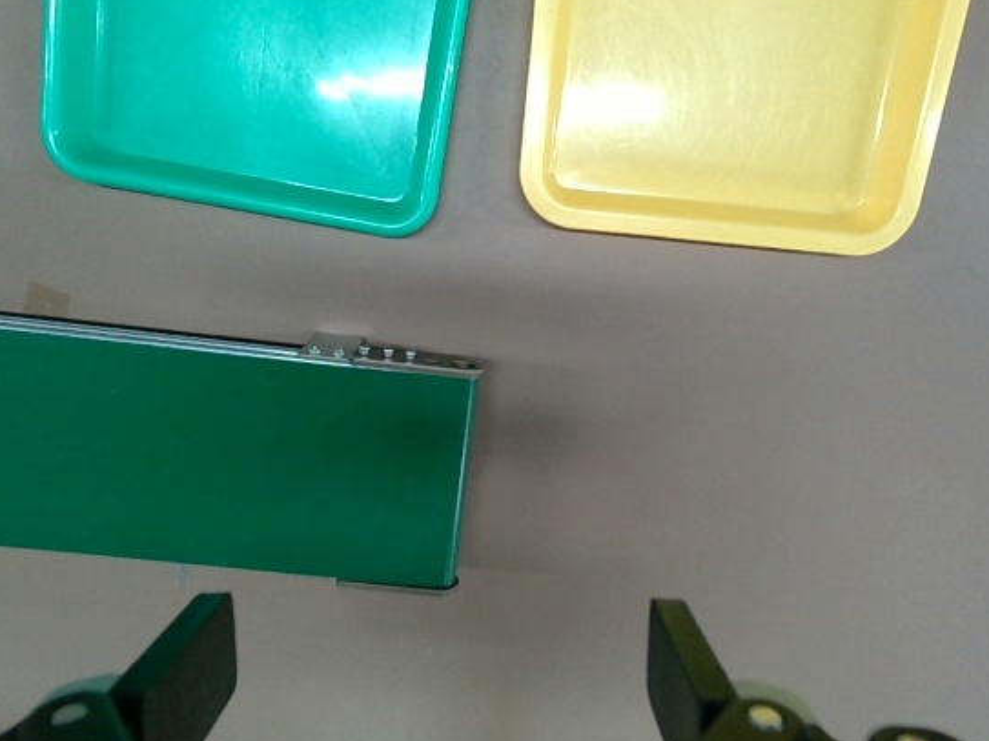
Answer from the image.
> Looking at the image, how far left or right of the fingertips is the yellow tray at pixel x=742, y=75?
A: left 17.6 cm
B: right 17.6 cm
B
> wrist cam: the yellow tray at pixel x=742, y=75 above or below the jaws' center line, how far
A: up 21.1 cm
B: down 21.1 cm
A
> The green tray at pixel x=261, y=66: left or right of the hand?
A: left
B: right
A
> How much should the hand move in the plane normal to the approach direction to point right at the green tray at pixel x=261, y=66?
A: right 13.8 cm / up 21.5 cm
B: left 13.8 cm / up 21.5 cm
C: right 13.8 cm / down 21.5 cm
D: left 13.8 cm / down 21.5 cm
B
